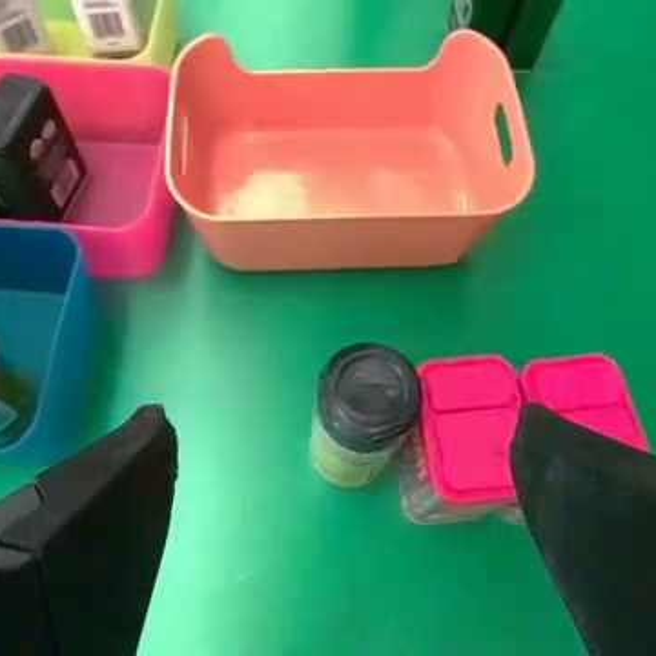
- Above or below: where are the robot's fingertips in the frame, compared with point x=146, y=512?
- In the frame, the robot's fingertips are above point x=146, y=512.
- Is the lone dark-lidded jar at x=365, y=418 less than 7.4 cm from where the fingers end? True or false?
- False
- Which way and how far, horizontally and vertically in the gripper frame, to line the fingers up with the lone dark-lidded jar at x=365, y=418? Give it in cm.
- Aligning the claw with the lone dark-lidded jar at x=365, y=418 in the end effector's frame takes 2.2 cm right and 6.1 cm down.
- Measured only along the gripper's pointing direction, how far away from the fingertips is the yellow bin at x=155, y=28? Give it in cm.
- I'd say 34.6 cm.
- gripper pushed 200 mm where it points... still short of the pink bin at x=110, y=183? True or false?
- True
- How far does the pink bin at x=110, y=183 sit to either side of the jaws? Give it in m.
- 0.139 m left to line up with the pink bin at x=110, y=183.
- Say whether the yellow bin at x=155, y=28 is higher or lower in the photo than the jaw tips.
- The yellow bin at x=155, y=28 is higher in the photo.
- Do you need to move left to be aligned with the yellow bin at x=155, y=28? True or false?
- True
